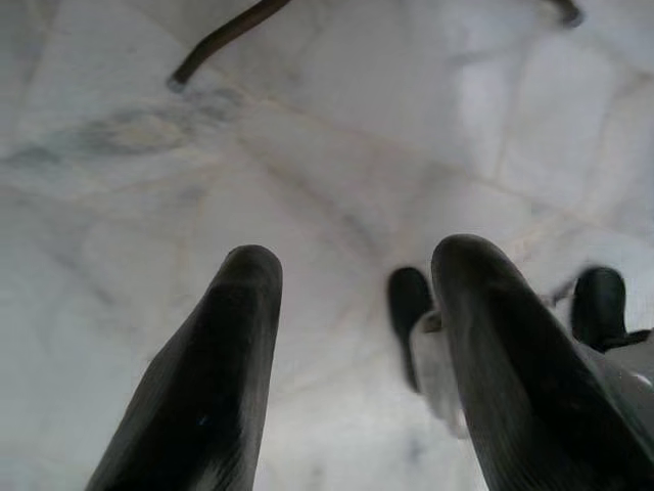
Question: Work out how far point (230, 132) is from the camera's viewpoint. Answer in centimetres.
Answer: 65.0 centimetres

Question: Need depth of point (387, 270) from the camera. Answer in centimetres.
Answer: 64.9 centimetres

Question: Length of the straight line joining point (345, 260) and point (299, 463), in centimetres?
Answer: 32.5 centimetres

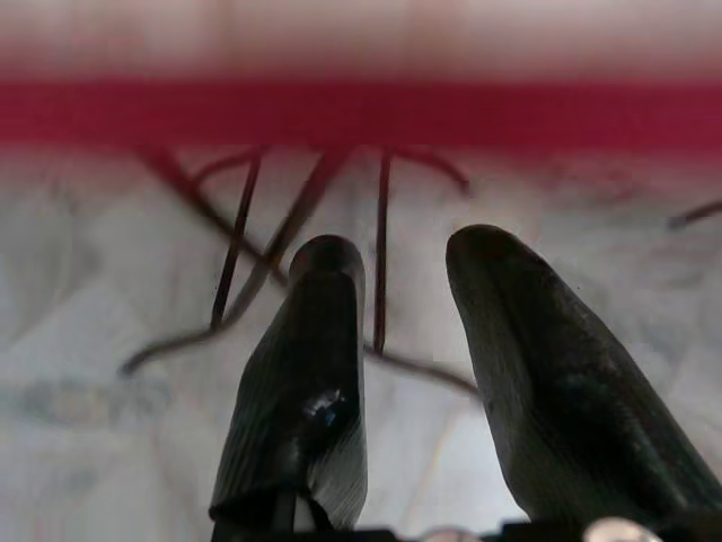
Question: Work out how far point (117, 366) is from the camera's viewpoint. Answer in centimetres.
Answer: 80.1 centimetres

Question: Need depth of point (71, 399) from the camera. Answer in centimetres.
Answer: 78.4 centimetres

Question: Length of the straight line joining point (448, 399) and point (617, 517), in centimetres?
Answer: 72.1 centimetres

